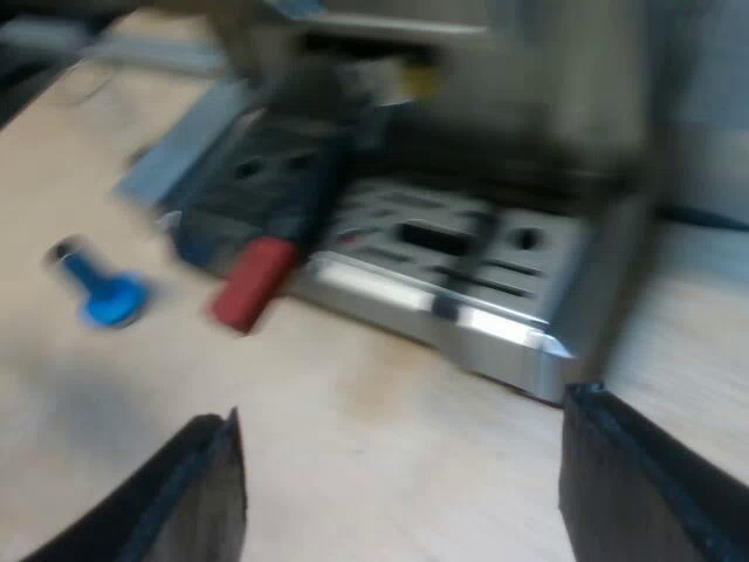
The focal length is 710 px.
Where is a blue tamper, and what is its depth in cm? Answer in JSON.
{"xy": [105, 293], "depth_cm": 53.3}
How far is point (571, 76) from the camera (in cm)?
39.8
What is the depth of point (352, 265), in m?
0.45
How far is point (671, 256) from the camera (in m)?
0.46
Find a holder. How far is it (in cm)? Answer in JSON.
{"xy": [497, 264], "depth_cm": 41.7}
